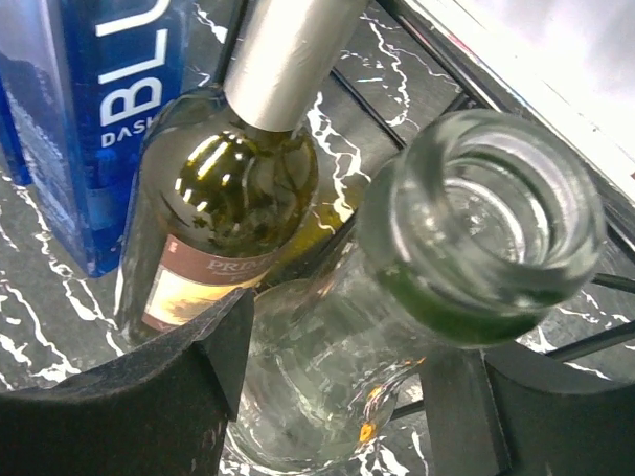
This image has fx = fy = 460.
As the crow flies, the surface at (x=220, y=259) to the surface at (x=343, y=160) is 17.4cm.
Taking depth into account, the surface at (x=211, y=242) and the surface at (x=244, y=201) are 2.1cm apart.
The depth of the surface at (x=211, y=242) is 17.7cm.
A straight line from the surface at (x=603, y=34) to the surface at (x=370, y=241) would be 25.8cm long.
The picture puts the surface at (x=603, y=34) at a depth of 25.2cm.
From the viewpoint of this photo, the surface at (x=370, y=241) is 8.3cm away.
